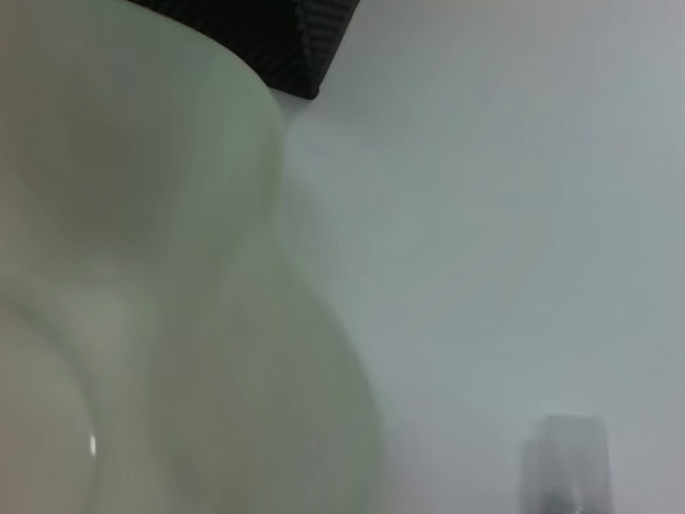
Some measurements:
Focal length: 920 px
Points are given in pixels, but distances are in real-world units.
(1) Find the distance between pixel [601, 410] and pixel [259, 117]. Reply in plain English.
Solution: Looks like 10.2 cm.
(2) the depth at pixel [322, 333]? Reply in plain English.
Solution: About 17.6 cm from the camera.
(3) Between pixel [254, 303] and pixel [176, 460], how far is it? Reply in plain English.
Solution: roughly 4.7 cm
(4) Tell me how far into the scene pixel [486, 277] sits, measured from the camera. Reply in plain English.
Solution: Approximately 22.1 cm.
